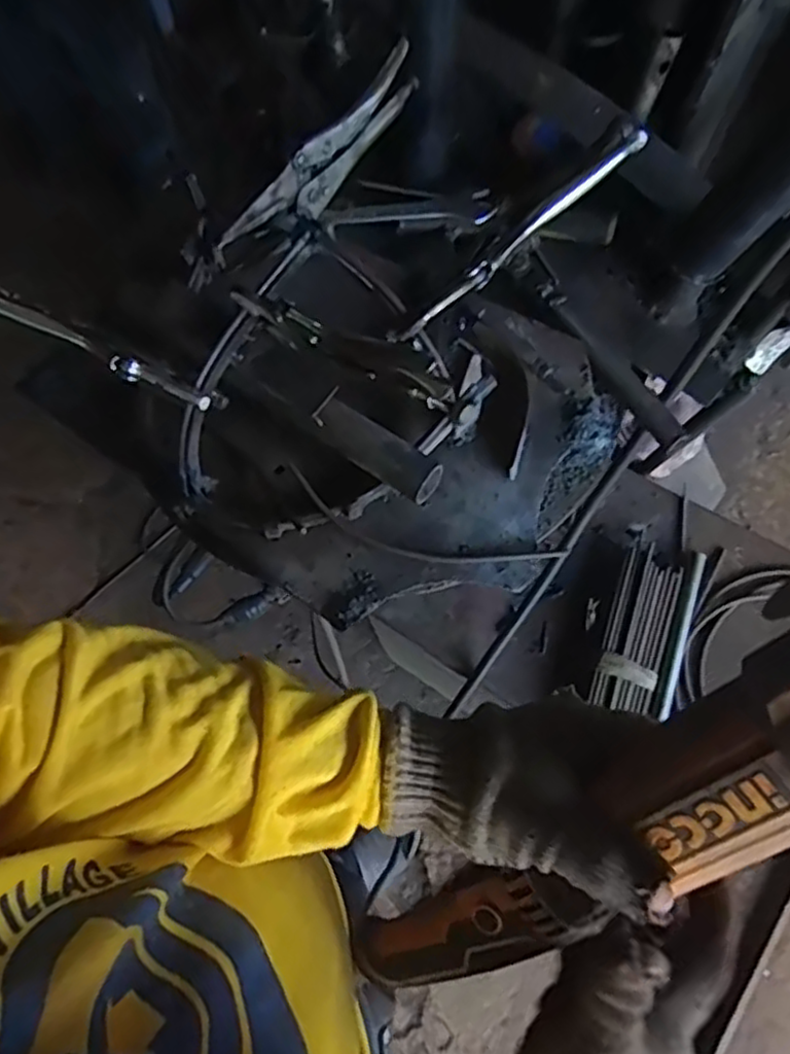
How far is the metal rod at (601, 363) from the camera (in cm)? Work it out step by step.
Opposite edges: (535, 268), (674, 443)
True size across the line of sight: about 18.3 cm
Apparent size = sqrt((674 - 535)^2 + (443 - 268)^2) = 223 px
Focal length: about 710 px
Distance from the camera = focal length * true size / apparent size = 710 * 18.3 / 223 = 58.3 cm
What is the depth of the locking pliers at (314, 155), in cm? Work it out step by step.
Opposite edges: (407, 40), (220, 251)
True size across the line of sight: about 19.7 cm
Apparent size = sqrt((407 - 220)^2 + (251 - 40)^2) = 282 px
Distance from the camera = focal length * true size / apparent size = 710 * 19.7 / 282 = 49.6 cm
